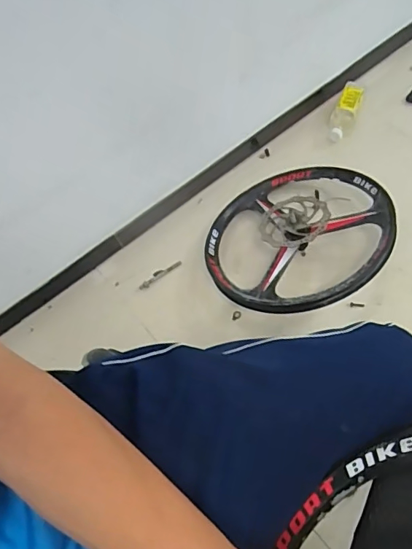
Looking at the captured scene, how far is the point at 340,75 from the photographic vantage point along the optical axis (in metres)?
1.370

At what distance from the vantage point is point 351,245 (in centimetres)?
108.5

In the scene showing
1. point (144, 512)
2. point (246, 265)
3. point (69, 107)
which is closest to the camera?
point (144, 512)

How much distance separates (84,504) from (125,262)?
90.6 centimetres

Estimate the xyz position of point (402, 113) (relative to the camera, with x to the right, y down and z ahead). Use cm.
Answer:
(52.7, -41.6, 129.6)

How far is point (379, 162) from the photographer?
123.6 centimetres

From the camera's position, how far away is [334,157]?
1.275 metres

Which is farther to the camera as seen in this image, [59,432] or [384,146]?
[384,146]

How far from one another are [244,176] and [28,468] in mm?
1079

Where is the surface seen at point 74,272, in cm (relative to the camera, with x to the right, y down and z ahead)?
(-29.1, 0.7, 118.7)

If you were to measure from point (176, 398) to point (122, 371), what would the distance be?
0.064 m

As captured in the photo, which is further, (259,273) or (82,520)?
(259,273)

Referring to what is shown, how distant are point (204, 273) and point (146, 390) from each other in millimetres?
705

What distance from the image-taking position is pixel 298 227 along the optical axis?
3.349 feet

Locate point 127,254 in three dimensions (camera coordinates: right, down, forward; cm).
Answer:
(-17.3, -3.5, 120.5)

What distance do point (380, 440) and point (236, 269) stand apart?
0.803 metres

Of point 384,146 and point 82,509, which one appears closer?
point 82,509

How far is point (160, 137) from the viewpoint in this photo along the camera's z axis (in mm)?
1109

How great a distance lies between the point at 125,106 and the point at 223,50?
0.217 m

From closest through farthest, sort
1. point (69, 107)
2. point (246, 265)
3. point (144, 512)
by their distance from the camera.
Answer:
point (144, 512)
point (69, 107)
point (246, 265)

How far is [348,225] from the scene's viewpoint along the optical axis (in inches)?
41.25

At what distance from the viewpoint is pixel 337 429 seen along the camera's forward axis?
1.357 ft

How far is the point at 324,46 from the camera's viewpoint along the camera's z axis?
1304 mm
